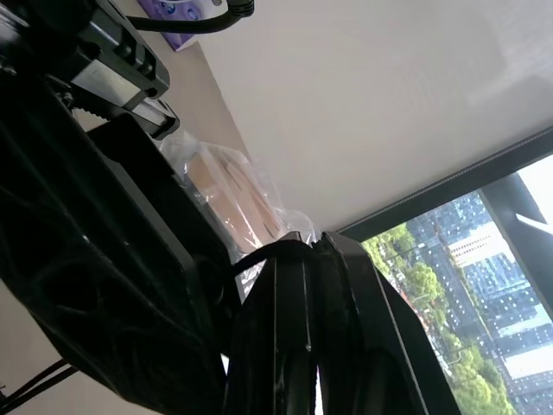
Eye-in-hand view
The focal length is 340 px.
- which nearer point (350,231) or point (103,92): Point (103,92).
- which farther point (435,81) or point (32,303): Point (435,81).
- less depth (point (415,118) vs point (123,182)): Point (123,182).
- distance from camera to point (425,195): 0.715m.
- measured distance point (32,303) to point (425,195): 0.749m.
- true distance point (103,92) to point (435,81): 0.723m.
